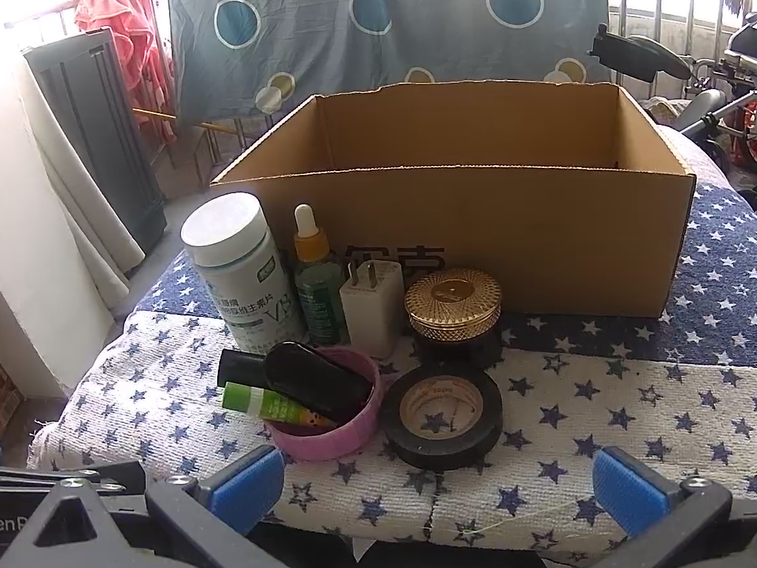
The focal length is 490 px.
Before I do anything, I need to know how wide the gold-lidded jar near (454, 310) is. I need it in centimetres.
Around 5.2 centimetres across.
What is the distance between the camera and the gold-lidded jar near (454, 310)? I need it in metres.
Roughly 0.278 metres from the viewpoint.
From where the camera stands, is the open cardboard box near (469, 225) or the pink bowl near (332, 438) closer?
The pink bowl sits closer.
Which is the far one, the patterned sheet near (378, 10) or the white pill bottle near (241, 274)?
The patterned sheet.
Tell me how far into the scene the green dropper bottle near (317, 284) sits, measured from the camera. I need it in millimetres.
Looks like 301 millimetres.
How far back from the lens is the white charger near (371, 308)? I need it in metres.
It's about 0.296 metres away.
